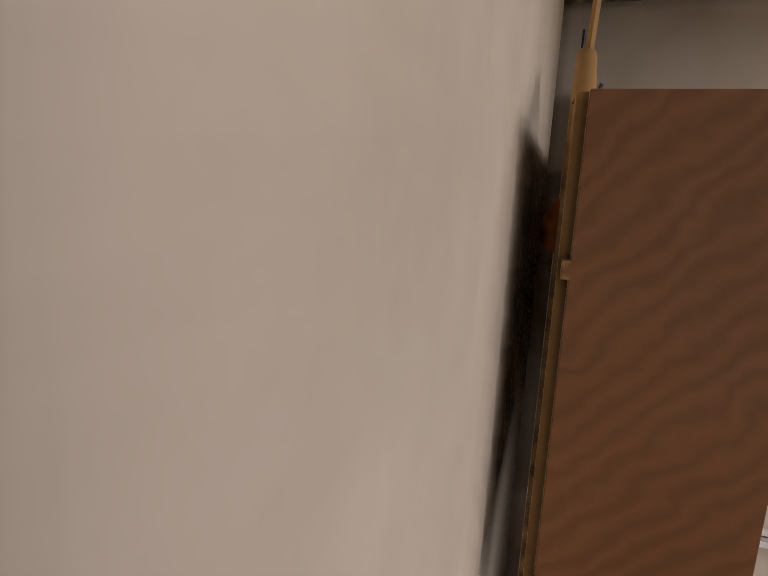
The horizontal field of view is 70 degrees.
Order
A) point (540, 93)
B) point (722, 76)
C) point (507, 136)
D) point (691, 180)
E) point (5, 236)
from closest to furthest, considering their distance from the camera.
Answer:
point (5, 236) → point (507, 136) → point (691, 180) → point (540, 93) → point (722, 76)

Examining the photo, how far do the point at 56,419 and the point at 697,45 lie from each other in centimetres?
276.7

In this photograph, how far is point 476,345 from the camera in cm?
49.9

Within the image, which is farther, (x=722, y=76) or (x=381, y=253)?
(x=722, y=76)

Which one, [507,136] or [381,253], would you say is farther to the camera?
[507,136]

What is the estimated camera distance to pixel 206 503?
0.101 metres

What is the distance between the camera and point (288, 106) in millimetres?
115

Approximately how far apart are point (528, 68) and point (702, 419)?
508 mm

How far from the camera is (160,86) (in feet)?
0.257

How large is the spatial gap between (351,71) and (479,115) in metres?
0.244

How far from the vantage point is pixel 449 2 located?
0.249 m

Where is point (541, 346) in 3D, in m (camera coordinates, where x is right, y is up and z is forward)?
(0.765, -0.284, 2.682)

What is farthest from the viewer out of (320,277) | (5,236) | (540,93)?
(540,93)

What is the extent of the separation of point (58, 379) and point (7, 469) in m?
0.011

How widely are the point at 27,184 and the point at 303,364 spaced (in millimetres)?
84

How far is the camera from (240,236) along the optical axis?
0.336 feet

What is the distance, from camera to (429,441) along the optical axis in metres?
0.318

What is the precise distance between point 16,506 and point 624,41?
2738mm

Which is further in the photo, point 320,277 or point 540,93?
point 540,93

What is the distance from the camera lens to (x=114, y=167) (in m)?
0.072

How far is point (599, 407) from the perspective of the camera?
27.99 inches

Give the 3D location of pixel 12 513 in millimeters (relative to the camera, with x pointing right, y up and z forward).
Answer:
(-42, -26, 63)

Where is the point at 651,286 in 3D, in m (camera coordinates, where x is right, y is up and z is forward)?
(0.323, 0.002, 0.667)
